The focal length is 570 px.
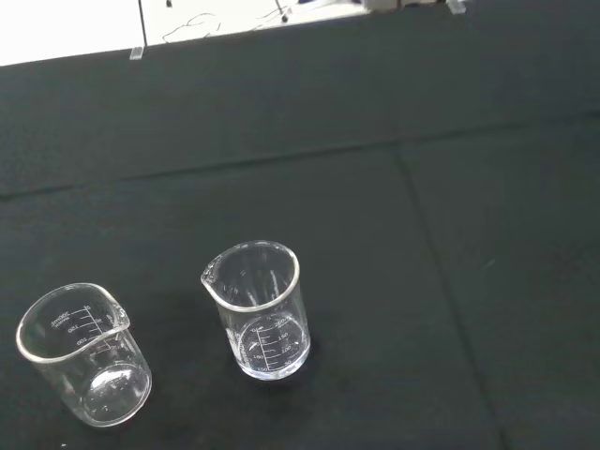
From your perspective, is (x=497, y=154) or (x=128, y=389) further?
(x=497, y=154)

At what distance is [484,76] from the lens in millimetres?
736

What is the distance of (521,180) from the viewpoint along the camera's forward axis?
0.590 metres

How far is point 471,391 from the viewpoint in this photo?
431mm

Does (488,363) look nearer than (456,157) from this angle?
Yes

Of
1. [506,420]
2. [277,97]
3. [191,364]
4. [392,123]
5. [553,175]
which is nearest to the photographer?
[506,420]

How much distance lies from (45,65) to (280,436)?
72.7cm

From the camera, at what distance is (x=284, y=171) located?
64.4 cm

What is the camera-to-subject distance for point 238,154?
676 mm

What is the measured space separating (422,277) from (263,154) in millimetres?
255

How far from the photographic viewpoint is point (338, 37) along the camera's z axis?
0.852 metres

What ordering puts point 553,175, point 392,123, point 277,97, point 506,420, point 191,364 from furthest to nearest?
point 277,97
point 392,123
point 553,175
point 191,364
point 506,420

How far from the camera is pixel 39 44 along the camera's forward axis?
240.3 cm

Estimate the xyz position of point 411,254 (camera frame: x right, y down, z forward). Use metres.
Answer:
(0.101, 0.027, 0.535)

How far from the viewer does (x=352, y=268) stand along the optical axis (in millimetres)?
529

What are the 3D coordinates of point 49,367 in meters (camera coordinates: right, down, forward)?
(-0.170, 0.095, 0.388)

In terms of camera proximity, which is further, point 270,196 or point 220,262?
point 270,196

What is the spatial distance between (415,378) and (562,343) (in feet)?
0.391

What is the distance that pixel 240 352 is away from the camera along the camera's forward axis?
1.428 feet

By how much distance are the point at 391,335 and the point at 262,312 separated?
0.132 m

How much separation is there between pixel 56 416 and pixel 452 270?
0.351 metres

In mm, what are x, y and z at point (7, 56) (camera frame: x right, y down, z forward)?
(-1206, -692, 2358)

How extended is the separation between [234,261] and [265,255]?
0.024 m
